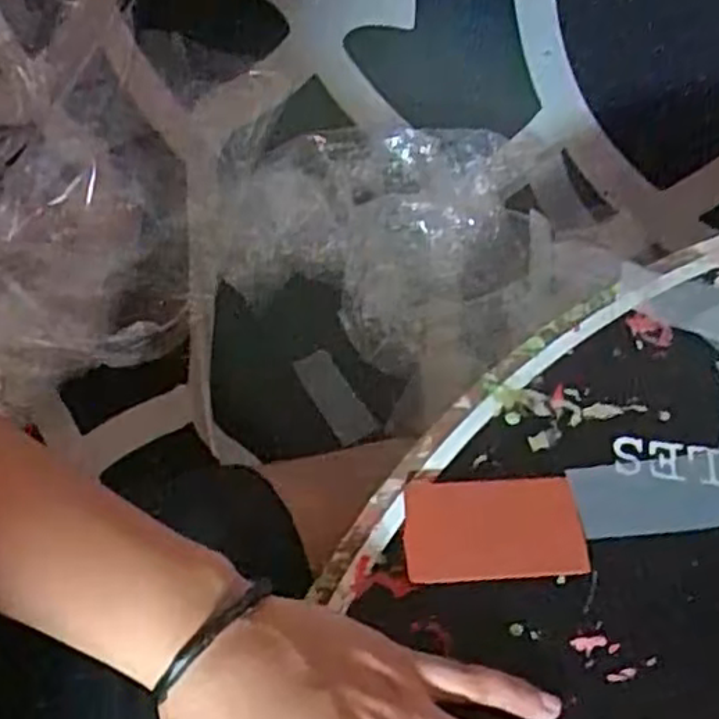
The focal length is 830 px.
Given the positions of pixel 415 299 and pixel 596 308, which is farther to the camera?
pixel 415 299

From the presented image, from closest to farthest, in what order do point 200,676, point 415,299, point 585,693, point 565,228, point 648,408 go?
point 200,676
point 585,693
point 648,408
point 415,299
point 565,228

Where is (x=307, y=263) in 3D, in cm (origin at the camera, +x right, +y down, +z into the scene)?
(-4.9, -9.2, 78.7)

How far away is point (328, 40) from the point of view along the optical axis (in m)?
0.835

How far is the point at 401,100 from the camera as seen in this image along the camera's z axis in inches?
35.01

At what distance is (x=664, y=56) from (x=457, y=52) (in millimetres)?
206

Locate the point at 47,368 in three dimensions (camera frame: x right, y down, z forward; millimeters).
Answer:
(-278, 8, 738)

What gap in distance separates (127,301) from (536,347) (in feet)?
1.426

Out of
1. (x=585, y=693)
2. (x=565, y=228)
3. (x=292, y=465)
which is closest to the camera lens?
(x=585, y=693)

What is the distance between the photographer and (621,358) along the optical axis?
46.8cm

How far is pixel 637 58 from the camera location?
32.56 inches

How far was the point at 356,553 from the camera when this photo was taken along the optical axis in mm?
405

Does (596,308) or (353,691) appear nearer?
(353,691)

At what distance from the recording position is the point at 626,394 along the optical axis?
0.454 m

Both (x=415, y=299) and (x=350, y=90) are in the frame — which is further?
(x=350, y=90)

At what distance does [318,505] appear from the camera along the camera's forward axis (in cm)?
47.7

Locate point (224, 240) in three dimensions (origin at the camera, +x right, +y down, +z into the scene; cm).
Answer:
(-12.7, -11.1, 77.7)

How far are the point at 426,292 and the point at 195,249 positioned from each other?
0.225 metres

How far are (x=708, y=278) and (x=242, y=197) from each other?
447 millimetres

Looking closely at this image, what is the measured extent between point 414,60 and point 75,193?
1.232 feet

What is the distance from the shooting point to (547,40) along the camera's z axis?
835 millimetres

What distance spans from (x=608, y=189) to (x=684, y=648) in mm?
574

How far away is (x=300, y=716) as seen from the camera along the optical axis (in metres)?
0.322
